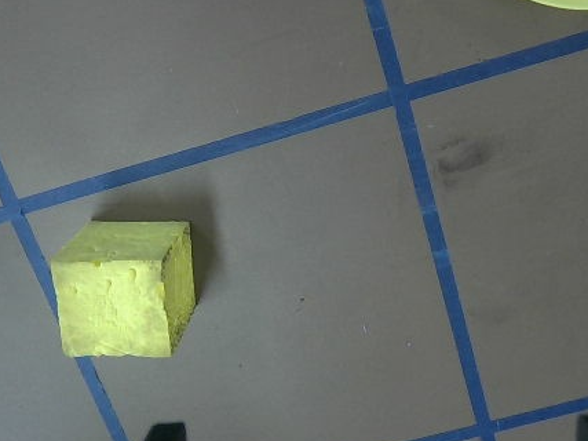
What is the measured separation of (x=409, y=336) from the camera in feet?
1.39

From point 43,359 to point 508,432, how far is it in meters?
0.32

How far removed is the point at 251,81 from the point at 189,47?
4.0 cm

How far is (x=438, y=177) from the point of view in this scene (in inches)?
15.16

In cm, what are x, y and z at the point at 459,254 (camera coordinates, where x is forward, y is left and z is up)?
(40.2, -10.5, -2.2)

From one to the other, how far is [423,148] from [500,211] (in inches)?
2.54

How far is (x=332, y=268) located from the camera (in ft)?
1.34

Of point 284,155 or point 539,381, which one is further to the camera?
point 539,381

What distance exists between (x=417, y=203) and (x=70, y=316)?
0.21 metres

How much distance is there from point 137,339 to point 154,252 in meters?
0.05

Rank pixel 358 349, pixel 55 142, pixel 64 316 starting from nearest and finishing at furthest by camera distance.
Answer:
pixel 64 316
pixel 55 142
pixel 358 349

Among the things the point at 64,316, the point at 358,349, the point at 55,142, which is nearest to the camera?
the point at 64,316

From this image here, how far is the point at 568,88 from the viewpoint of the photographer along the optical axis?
0.36 metres

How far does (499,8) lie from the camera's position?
35.0 cm

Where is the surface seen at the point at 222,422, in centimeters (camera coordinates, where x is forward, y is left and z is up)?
(45.4, 4.9, -14.0)

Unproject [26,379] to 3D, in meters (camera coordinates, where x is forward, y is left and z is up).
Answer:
(0.448, 0.181, -0.108)

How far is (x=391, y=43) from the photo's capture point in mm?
359

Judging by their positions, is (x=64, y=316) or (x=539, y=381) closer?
(x=64, y=316)

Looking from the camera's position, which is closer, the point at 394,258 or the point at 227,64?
the point at 227,64

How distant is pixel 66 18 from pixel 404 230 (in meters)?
0.23

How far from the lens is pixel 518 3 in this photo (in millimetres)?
348

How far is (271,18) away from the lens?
358mm

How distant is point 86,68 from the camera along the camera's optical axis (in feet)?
1.22
